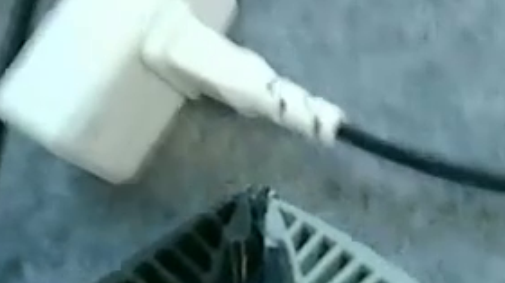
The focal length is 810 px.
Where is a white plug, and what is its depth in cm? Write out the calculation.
Pixel: (242, 76)
Opposite edges: (155, 25), (315, 139)
Apparent size = sqrt((315 - 155)^2 + (139 - 25)^2) = 196 px
Physical size ≈ 4.4 cm
Distance from the camera = focal length * physical size / apparent size = 810 * 4.4 / 196 = 18.2 cm
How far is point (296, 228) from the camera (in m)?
0.121
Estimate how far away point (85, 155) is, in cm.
17.8
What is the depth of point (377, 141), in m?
0.174
